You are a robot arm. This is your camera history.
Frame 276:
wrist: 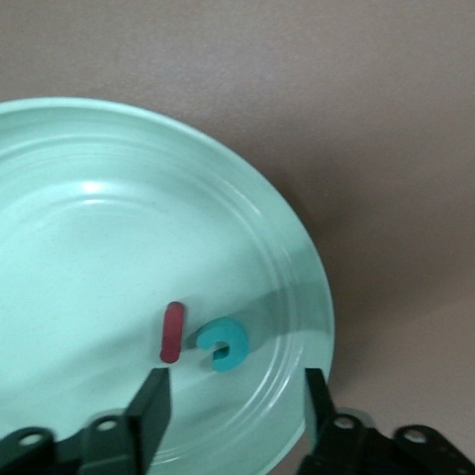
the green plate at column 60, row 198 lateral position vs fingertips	0.07 meters left
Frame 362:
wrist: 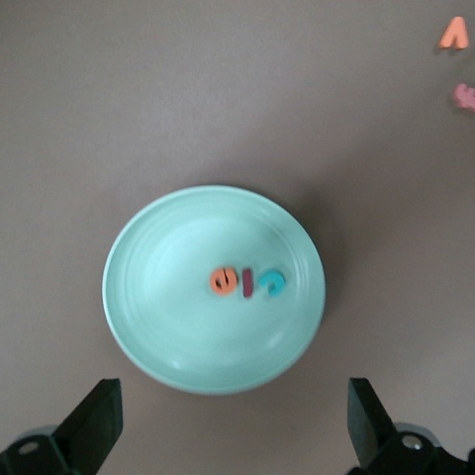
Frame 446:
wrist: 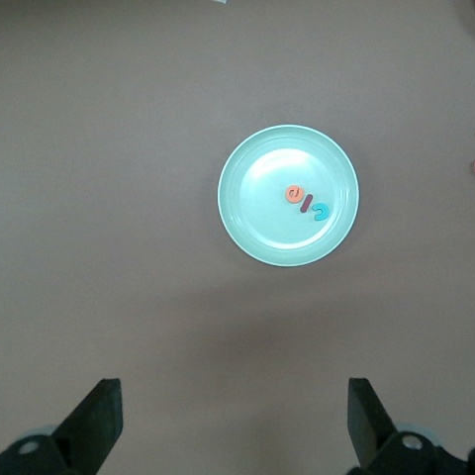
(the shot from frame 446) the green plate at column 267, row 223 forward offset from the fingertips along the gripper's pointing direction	0.40 meters
